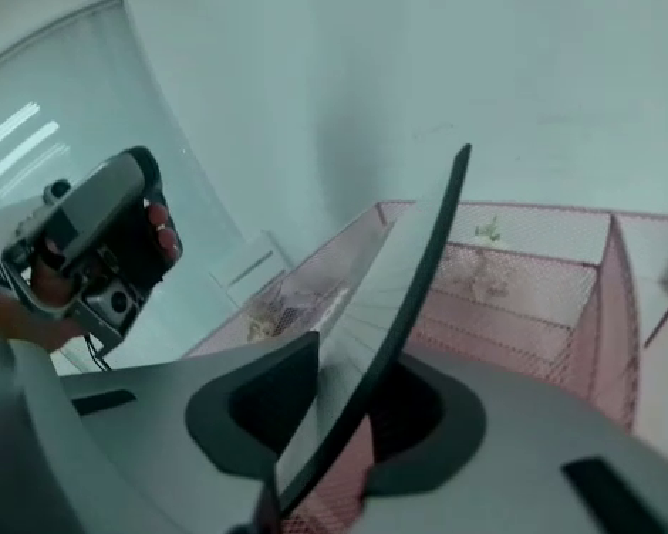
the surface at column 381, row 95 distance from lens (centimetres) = 33.9
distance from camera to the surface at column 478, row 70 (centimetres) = 21.7
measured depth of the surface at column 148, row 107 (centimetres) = 57.9
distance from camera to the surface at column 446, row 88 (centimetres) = 27.0
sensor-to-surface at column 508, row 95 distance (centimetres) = 21.6
